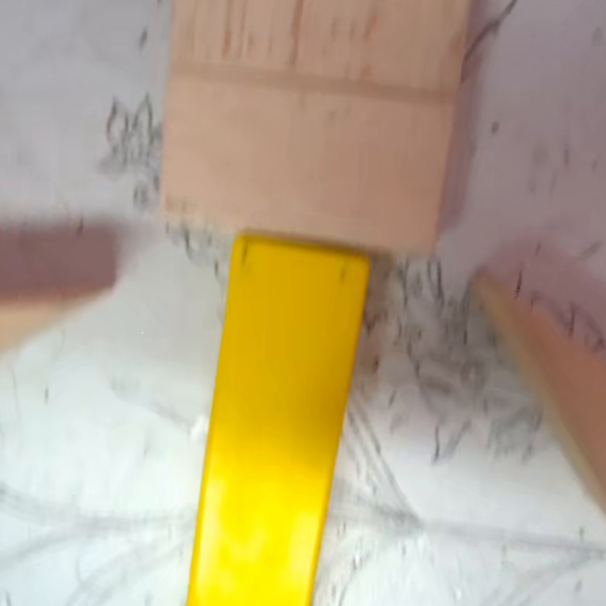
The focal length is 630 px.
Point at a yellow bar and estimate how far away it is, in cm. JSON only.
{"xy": [293, 282], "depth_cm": 13.7}
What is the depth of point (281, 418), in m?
0.144
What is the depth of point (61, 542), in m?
0.169
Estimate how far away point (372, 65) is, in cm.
12.7
